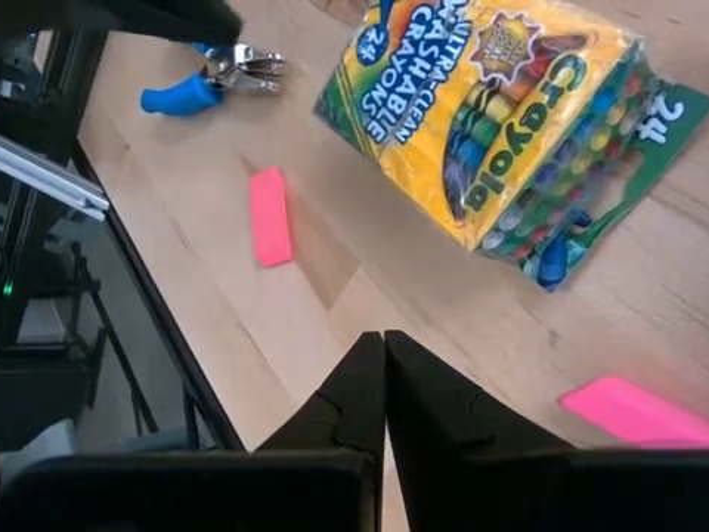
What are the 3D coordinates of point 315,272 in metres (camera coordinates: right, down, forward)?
(-0.019, 0.003, 0.234)

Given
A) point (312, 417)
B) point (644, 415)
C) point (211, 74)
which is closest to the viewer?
point (312, 417)

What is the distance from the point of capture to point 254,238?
0.257 metres

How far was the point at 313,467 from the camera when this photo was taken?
0.112ft

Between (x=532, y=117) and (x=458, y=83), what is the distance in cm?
2.9

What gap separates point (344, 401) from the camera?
7.1 centimetres

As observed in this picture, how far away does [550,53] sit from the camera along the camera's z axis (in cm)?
13.4

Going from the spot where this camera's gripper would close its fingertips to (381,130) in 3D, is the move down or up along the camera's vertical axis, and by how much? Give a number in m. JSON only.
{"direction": "up", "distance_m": 0.067}

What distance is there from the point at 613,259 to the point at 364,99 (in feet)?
0.332

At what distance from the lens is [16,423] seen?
2.262 meters

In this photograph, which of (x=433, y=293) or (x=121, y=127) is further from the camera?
(x=121, y=127)

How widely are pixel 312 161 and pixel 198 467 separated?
21.5 cm

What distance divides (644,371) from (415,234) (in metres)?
0.093

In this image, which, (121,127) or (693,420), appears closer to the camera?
(693,420)

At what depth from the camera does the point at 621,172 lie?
0.148 metres

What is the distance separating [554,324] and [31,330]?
116.14 inches

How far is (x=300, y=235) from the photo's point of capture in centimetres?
24.2

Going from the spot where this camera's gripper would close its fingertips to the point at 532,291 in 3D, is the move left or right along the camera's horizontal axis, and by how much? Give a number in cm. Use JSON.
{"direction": "right", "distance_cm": 5.3}

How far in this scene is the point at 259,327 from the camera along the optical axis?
0.855ft

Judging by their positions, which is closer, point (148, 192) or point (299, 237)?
point (299, 237)

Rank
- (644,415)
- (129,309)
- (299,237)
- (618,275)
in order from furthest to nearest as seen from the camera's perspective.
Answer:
(129,309) > (299,237) > (618,275) > (644,415)

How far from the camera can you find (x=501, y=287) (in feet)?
0.568

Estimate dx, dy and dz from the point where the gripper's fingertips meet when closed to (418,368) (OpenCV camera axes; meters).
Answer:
(0.004, -0.001, -0.026)

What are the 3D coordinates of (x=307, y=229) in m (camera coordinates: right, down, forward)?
(-0.023, -0.018, 0.238)

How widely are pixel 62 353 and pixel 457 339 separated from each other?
9.007 ft

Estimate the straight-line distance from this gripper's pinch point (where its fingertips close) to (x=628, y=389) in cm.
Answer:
7.8

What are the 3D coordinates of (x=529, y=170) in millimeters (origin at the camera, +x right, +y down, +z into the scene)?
(49, -27, 136)
